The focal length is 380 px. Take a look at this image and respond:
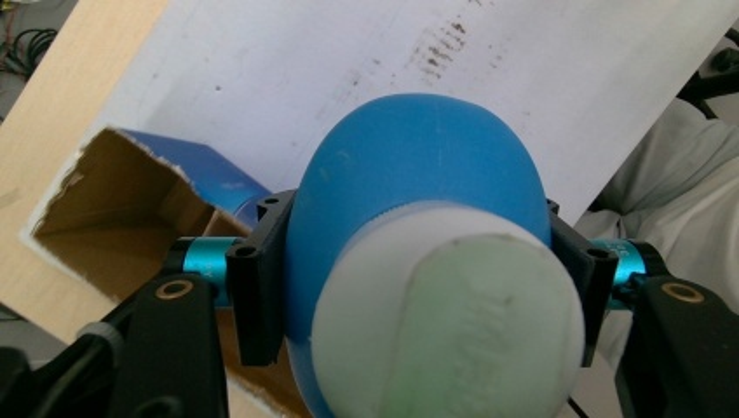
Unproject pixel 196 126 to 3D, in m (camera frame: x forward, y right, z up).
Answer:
(0.414, -0.191, 0.091)

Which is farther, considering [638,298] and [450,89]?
[450,89]

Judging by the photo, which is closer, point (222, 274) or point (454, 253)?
point (454, 253)

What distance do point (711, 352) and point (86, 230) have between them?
1.237 ft

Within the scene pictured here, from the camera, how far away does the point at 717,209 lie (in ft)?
1.580

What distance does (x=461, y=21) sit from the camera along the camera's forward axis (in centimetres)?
40.3

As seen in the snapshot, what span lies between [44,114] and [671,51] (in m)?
0.707

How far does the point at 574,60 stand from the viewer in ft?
1.342

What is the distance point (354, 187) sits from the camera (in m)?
0.082

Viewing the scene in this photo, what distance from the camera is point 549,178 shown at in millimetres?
424

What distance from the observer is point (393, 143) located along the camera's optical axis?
85 millimetres

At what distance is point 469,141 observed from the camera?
88mm

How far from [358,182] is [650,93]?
0.472m

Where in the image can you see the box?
(131, 216)

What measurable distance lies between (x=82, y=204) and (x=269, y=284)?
0.287 m

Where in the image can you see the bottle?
[419,201]

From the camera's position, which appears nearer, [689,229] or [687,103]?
[689,229]

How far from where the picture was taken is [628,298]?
0.085 m

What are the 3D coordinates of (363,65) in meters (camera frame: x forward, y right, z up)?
(0.408, -0.007, 0.155)
